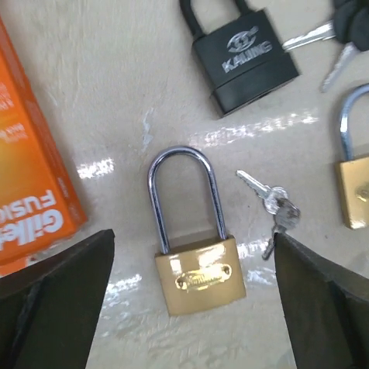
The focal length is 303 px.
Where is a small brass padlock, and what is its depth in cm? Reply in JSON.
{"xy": [197, 267], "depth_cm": 20.4}
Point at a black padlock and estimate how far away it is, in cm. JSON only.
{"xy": [247, 58], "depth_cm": 18.2}
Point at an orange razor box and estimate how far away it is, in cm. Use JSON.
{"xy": [2, 155], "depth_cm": 17.4}
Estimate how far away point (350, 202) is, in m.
0.217
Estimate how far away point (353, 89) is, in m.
0.220
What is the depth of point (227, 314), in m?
0.228
